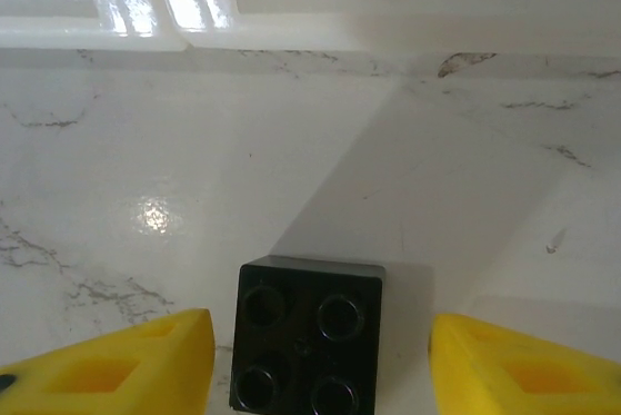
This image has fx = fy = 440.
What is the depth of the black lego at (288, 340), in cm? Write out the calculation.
Physical size ≈ 3.1 cm
Edges: (235, 336), (377, 347)
Apparent size = sqrt((377 - 235)^2 + (347 - 336)^2) = 142 px
Depth = focal length * physical size / apparent size = 440 * 3.1 / 142 = 9.6 cm
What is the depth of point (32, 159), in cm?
13.1
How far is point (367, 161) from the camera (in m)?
0.113
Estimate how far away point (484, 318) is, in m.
0.104
